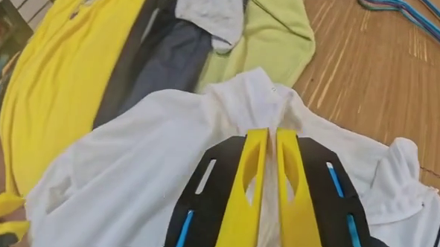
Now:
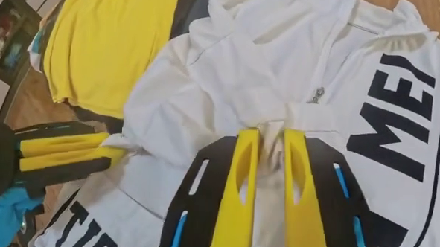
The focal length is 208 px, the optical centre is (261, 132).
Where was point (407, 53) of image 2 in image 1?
[384, 230]
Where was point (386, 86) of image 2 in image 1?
out of view
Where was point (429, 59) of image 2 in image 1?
[413, 237]
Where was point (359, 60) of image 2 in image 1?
out of view
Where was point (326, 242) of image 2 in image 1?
on the gripper
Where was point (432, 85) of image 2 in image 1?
out of view
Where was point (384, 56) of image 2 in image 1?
hidden
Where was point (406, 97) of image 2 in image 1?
out of view
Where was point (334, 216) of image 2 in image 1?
on the gripper
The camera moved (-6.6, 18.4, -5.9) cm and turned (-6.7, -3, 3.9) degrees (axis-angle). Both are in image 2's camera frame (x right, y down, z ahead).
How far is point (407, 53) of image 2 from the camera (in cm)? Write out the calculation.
Match in image 1: (384, 230)
Lens distortion: too large to triangulate
Depth by eye ≈ 24.3 cm
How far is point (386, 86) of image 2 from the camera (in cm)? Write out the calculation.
Match in image 1: out of view, so can't triangulate
Depth by eye ≈ 23.2 cm
